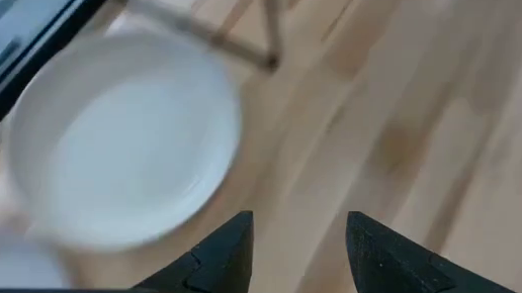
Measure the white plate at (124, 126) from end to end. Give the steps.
Real size ≈ 19.8 cm
Opposite edges: (9, 163), (240, 117)
Size in pixels = √((240 − 9)² + (163 − 117)²) = 236 px
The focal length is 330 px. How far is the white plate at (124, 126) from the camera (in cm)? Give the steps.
Depth = focal length × real size / size in pixels = 330 × 19.8 / 236 = 27.7 cm
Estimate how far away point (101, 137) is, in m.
0.30
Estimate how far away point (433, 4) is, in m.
0.34
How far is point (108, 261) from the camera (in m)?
0.27
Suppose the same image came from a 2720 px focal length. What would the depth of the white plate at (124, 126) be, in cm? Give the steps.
Depth = focal length × real size / size in pixels = 2720 × 19.8 / 236 = 228.2 cm
